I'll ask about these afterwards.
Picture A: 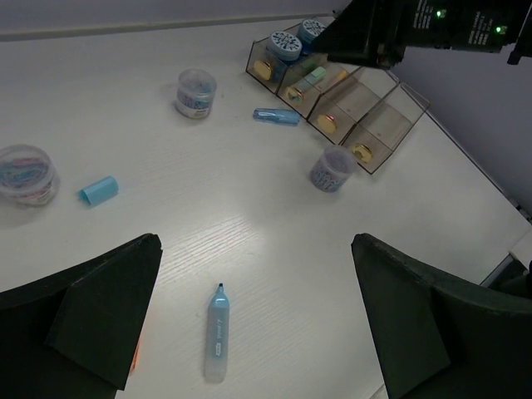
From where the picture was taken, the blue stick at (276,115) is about 572 mm away.
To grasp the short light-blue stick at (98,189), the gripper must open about 26 mm.
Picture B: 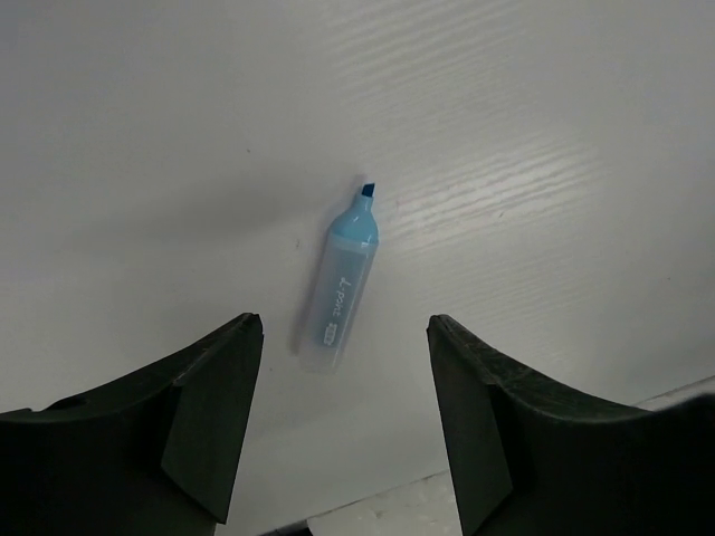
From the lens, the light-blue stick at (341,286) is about 206 mm away.
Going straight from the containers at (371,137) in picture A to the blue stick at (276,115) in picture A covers 168 mm.
